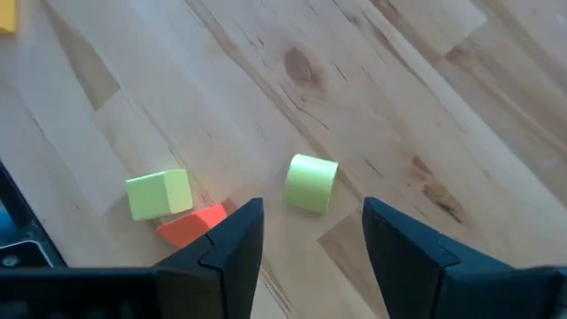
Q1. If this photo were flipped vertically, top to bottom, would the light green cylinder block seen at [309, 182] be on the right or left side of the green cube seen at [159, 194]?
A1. right

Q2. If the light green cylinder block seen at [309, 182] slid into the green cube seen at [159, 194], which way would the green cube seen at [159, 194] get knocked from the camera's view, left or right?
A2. left

